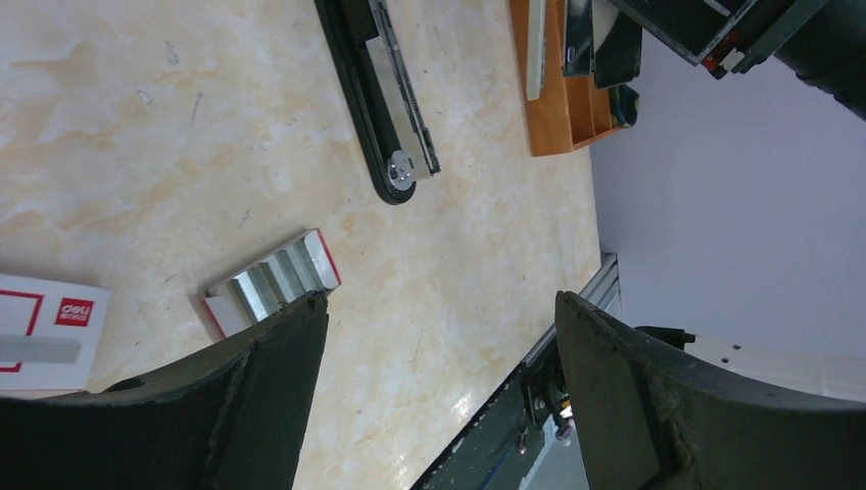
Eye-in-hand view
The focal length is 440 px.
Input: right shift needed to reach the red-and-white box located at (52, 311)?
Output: No.
